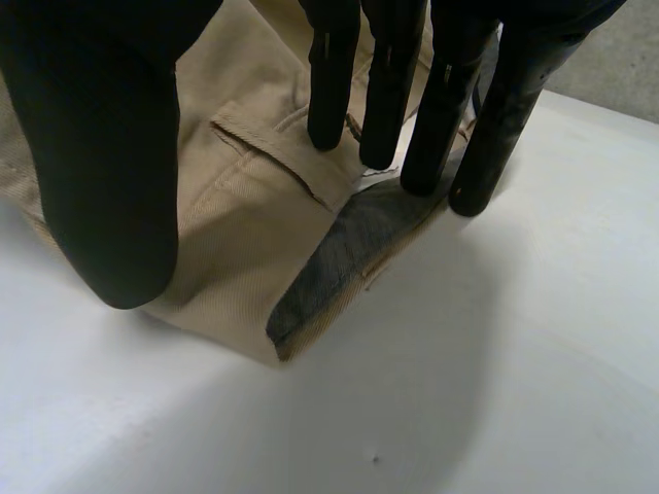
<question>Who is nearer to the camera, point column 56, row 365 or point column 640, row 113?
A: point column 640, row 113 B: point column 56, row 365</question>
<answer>B</answer>
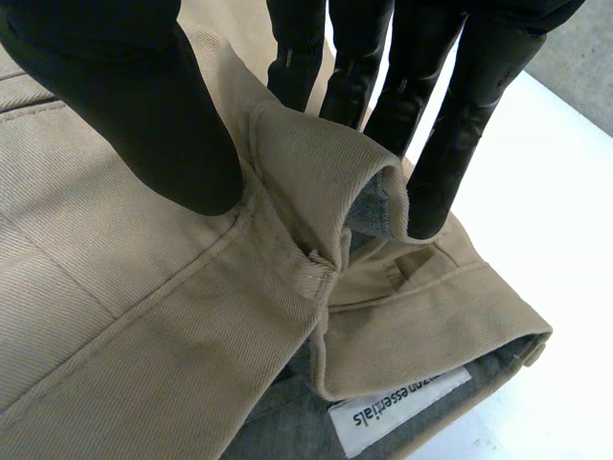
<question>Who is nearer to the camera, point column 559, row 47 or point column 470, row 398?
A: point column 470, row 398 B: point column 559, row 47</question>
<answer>A</answer>
